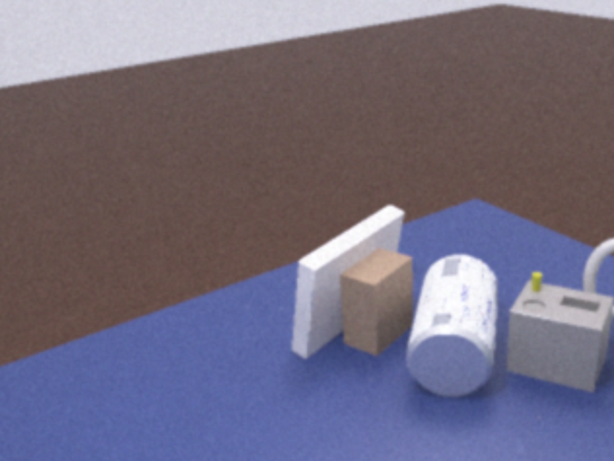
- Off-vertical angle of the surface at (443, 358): 0°
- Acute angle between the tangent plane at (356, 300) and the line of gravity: 0°
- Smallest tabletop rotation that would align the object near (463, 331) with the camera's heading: 17°
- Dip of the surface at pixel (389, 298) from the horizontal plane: 90°
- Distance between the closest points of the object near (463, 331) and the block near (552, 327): 1.1 centimeters
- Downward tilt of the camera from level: 25°
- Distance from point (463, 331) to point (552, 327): 7.5 centimeters
